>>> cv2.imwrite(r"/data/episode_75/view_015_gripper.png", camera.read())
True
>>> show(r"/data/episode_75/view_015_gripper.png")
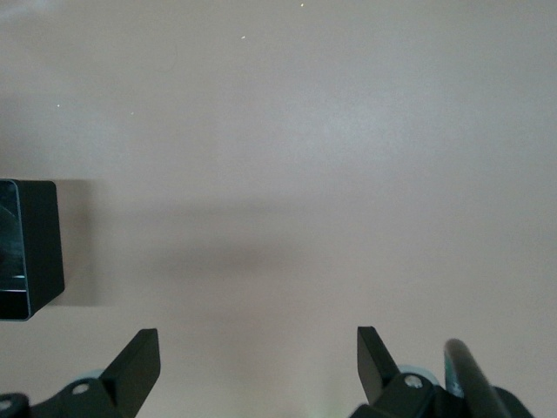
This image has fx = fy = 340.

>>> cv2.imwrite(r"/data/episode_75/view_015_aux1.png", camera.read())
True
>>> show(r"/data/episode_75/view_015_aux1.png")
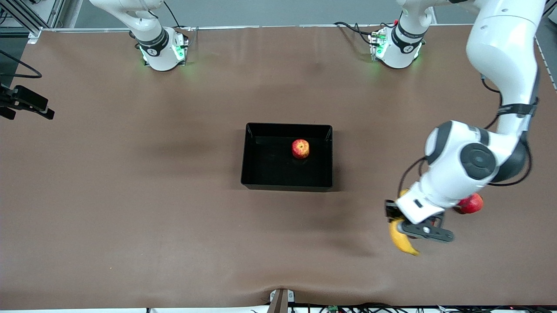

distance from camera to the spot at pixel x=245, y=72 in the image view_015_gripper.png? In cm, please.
59.2
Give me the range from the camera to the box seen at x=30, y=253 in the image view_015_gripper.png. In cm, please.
55.7
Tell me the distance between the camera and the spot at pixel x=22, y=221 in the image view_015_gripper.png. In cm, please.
53.5
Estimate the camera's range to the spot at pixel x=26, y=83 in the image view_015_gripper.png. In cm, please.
61.0
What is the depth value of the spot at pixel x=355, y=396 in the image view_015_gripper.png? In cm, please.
67.9
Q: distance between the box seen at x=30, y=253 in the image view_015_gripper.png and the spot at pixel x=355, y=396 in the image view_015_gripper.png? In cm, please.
65.8
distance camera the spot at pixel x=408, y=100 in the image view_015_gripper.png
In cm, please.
58.8
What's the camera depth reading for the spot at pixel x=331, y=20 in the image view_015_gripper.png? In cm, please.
57.4
